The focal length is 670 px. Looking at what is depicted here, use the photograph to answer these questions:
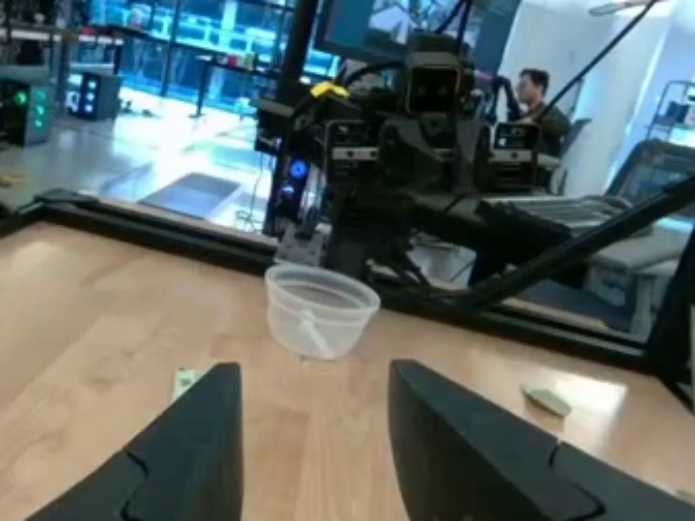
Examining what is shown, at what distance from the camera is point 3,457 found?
343 millimetres

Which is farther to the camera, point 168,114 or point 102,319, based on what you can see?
point 168,114

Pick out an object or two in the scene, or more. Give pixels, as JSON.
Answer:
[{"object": "person", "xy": [534, 94]}]

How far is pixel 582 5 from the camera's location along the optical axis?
470.8 centimetres

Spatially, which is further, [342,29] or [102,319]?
[342,29]

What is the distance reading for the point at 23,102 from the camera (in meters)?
4.042

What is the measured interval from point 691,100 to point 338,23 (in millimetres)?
3937

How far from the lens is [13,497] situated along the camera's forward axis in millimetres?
317

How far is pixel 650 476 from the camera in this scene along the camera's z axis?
534 mm

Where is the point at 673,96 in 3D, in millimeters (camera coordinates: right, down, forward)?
(2015, -1033, 4531)

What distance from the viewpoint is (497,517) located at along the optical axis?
7.3cm

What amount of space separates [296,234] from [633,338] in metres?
0.401

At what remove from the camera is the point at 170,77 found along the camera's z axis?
15.112ft

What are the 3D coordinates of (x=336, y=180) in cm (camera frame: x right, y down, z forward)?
(-1.2, -7.1, 60.3)

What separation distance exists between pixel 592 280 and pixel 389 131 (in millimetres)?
620

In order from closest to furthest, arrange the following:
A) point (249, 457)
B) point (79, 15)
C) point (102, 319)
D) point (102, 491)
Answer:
point (102, 491) < point (249, 457) < point (102, 319) < point (79, 15)

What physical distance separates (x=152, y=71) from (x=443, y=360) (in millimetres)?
4486

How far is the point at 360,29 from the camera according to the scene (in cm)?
126.3
